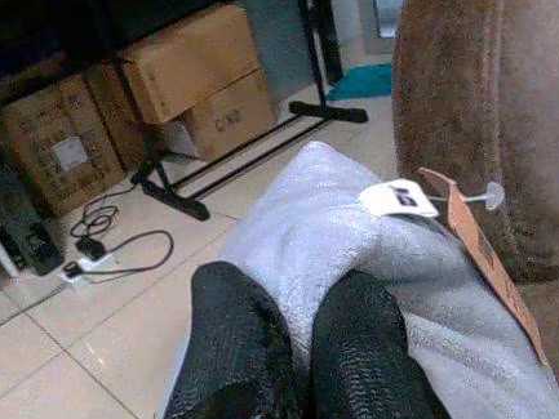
Q: quick q: the paper tag at pixel x=473, y=246 farther from cam than the point at x=517, y=98?
A: No B: Yes
A: A
Q: quick q: the point at x=426, y=219 farther from cam than the point at x=461, y=94?
A: Yes B: No
A: B
Q: quick q: the point at x=376, y=268 farther from cam than the point at x=93, y=264?
A: Yes B: No
A: B
Q: quick q: the point at x=222, y=370 farther from cam than the point at x=549, y=282?
A: Yes B: No
A: B
